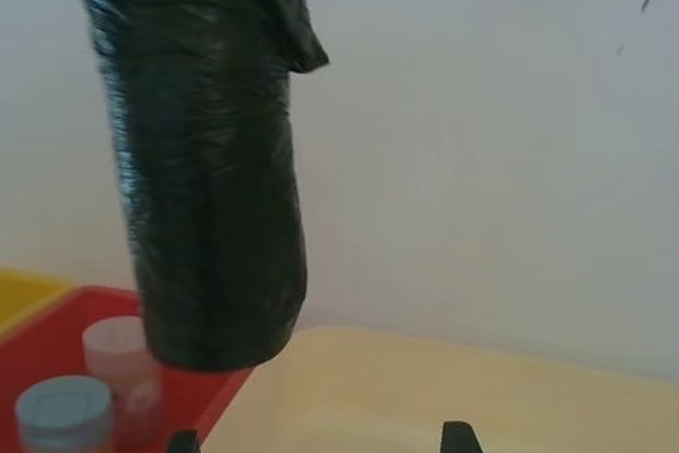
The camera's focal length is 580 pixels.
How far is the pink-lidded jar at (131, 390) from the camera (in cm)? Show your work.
True size ~ 8.9 cm
Opposite edges: (105, 320), (150, 440)
Size in pixels = sqrt((150 - 105)**2 + (440 - 320)**2) = 128 px
Depth = focal length * true size / size in pixels = 580 * 8.9 / 128 = 40.3 cm
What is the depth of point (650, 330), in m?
0.434
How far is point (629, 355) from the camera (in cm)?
44.6
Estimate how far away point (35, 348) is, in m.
0.415
